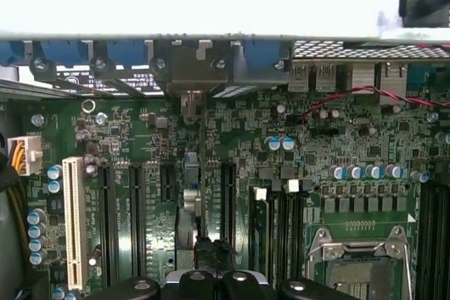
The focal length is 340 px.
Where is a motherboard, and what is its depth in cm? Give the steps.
Pixel: (309, 180)
Opposite edges: (28, 199), (449, 193)
Apparent size = √((449 − 28)² + (199 − 193)²) = 421 px
Real size ≈ 29.2 cm
Distance from the camera = focal length × real size / apparent size = 340 × 29.2 / 421 = 23.6 cm
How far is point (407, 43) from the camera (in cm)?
8.1
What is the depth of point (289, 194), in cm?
22.1
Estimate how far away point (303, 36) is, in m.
0.075
